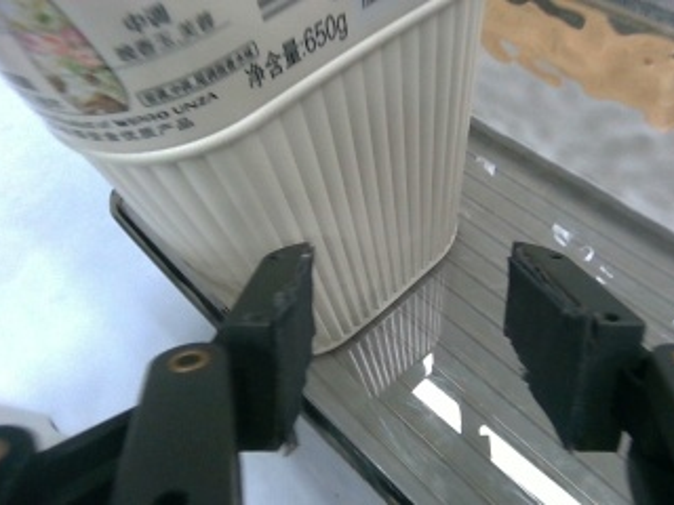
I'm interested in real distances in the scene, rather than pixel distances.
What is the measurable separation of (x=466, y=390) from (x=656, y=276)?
0.292ft

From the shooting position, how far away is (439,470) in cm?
15.2

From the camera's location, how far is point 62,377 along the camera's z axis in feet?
0.63

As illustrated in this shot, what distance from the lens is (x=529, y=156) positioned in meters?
0.20

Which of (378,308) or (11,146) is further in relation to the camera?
(11,146)

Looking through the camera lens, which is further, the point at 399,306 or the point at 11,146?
the point at 11,146

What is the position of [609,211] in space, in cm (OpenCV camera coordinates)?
(11.7, -1.8, 18.7)

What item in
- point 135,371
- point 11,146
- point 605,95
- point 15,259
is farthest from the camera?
point 11,146

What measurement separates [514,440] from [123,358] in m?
0.15

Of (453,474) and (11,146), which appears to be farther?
(11,146)

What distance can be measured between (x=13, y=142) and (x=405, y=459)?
0.27 m

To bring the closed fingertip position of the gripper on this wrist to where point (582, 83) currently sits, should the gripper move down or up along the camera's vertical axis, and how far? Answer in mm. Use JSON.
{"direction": "up", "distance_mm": 72}

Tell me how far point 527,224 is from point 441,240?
47 millimetres

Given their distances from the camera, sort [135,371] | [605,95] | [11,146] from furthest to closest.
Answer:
[11,146], [135,371], [605,95]

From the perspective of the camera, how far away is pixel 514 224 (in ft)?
0.63

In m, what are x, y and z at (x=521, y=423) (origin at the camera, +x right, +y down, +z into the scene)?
(0.064, 0.060, 0.154)

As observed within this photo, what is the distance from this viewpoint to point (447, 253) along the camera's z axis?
0.621 feet

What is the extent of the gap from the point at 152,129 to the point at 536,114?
171 millimetres

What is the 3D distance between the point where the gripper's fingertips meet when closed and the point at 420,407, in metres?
0.07

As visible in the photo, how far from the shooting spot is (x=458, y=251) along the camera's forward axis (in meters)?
0.19

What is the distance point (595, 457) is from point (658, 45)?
135 mm

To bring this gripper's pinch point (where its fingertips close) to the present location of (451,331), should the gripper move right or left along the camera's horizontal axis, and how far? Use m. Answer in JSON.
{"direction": "right", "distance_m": 0.027}

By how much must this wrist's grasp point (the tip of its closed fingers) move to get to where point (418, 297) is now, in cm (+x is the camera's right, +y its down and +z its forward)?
(1.5, 1.0, 7.1)

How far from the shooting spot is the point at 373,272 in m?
0.15

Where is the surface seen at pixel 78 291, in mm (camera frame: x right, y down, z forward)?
(-114, 17, 211)

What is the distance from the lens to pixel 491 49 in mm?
188

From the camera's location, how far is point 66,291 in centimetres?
21.2
